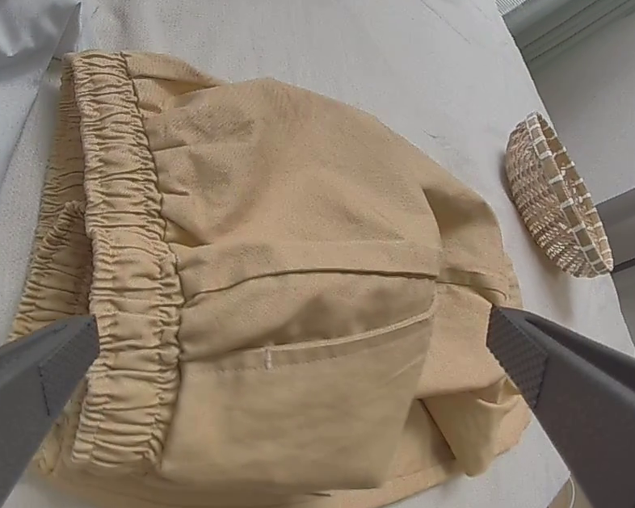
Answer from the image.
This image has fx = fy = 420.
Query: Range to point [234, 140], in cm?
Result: 19.2
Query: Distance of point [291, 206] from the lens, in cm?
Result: 19.8
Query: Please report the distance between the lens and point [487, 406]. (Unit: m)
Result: 0.306
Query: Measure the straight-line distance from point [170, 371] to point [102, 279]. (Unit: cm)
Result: 3.8
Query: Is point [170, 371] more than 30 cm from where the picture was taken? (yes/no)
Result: no
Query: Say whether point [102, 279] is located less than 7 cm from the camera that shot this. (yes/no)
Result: no
